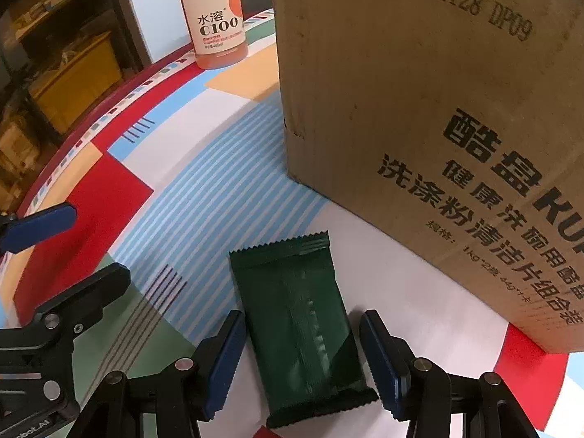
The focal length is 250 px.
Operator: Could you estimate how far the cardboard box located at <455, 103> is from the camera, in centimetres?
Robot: 5.2
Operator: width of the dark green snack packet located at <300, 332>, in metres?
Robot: 0.047
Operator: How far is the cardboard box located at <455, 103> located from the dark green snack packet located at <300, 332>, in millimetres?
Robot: 109
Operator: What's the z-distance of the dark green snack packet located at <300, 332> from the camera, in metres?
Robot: 0.113
